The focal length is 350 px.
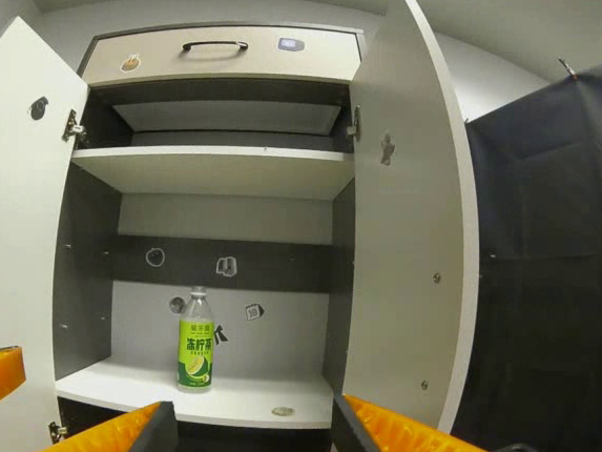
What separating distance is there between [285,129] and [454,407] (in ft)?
2.255

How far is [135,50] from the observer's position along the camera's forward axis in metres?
0.496

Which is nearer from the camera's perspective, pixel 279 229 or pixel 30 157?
pixel 30 157

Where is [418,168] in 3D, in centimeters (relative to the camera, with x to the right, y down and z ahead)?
(11.3, -6.2, 30.3)

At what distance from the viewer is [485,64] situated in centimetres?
156.8

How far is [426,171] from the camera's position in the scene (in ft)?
0.944

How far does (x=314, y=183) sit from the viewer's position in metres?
0.625

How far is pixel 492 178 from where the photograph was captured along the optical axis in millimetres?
1080

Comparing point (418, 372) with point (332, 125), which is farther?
point (332, 125)

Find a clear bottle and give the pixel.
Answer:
(195, 341)

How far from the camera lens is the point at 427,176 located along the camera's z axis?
0.935 ft

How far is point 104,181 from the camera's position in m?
0.589

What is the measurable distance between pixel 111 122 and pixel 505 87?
199.6 cm

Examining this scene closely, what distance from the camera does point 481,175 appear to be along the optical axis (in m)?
1.129

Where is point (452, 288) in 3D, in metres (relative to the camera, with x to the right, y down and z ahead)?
(0.115, 0.050, 0.230)

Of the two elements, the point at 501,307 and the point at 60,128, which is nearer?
the point at 60,128

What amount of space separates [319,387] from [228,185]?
0.482 metres

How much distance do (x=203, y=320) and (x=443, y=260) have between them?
1.357ft
